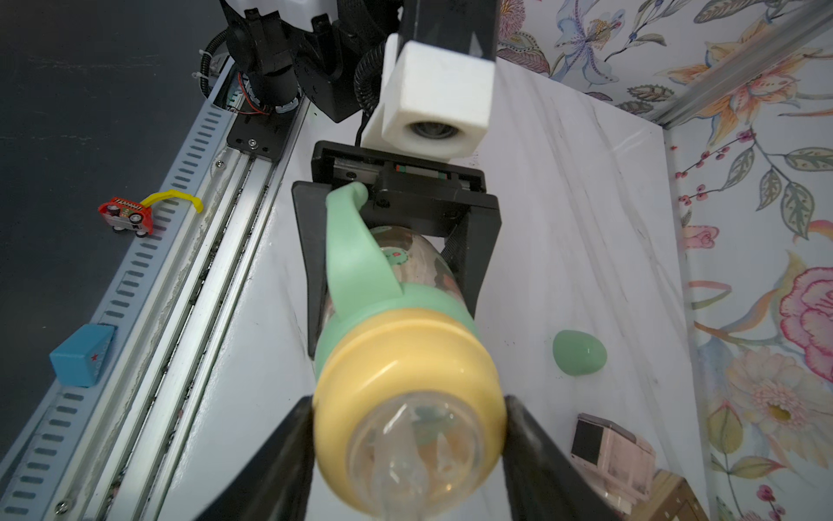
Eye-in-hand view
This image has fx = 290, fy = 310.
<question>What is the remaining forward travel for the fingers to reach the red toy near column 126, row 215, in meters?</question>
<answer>0.233 meters</answer>
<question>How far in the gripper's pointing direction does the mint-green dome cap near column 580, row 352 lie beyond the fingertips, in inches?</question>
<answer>9.3 inches</answer>
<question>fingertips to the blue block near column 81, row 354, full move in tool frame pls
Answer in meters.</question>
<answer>Left: 0.310 meters, down: 0.118 meters, forward: 0.140 meters</answer>
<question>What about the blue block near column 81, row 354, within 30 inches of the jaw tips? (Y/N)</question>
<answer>Y</answer>
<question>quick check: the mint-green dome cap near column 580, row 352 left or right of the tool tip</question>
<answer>Right</answer>
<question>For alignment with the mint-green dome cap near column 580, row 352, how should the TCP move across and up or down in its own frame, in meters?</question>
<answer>Right: 0.234 meters, down: 0.207 meters</answer>
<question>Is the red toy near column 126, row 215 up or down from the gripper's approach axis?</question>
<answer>Down</answer>
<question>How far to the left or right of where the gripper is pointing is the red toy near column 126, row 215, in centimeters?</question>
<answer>Left: 30.7 centimeters</answer>
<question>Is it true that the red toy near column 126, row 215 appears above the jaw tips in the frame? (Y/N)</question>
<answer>Y</answer>
